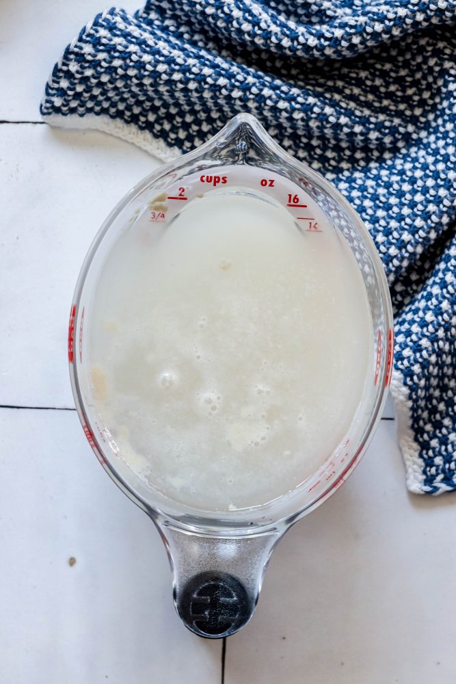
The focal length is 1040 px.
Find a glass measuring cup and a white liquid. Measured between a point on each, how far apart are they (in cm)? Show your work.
Glass measuring cup: at (257, 529), depth ≈ 34.0 cm
White liquid: at (228, 352), depth ≈ 34.5 cm
Gap in the image plane ≈ 5.8 cm
Depth gap = 34.5 − 34.0 = 0.5 cm
Total distance = √(gap in the image plane² + depth gap²) = √(5.8² + 0.5²) = 5.8 cm
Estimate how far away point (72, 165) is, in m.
0.394
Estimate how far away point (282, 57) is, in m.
0.389
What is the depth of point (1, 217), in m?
0.393
